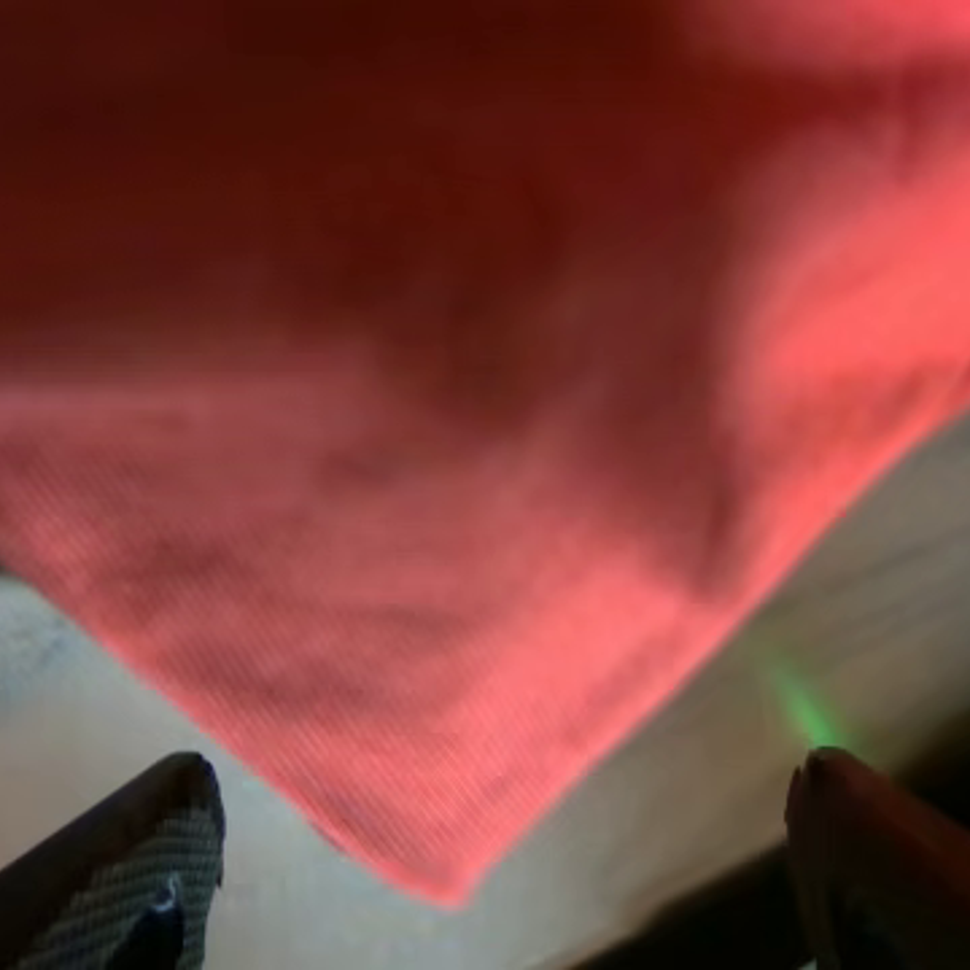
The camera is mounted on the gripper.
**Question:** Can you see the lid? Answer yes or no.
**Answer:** no

